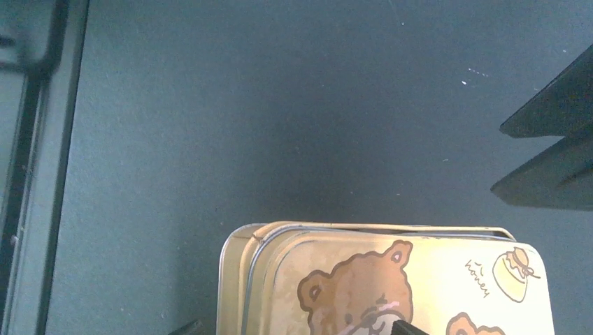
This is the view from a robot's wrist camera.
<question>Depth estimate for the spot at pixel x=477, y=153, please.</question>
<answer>0.277 meters.</answer>
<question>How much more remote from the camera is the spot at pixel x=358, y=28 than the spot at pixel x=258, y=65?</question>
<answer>0.045 meters.</answer>
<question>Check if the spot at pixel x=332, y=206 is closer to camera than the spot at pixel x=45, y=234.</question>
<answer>Nope.</answer>
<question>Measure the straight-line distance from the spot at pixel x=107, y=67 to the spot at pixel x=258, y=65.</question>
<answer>0.086 meters.</answer>
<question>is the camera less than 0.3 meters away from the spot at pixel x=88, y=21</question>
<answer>Yep.</answer>
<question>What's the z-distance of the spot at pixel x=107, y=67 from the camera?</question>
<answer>0.157 meters.</answer>
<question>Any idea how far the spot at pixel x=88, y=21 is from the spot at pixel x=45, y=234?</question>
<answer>0.110 meters.</answer>
